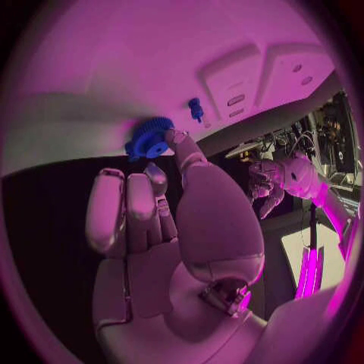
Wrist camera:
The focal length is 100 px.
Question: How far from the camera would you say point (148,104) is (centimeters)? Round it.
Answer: 8 centimeters

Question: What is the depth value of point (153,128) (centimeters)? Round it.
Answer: 11 centimeters

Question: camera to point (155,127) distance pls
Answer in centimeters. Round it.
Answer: 11 centimeters

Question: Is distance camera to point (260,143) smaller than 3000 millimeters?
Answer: yes

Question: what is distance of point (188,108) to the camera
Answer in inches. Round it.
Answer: 4 inches

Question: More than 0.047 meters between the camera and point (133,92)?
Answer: yes

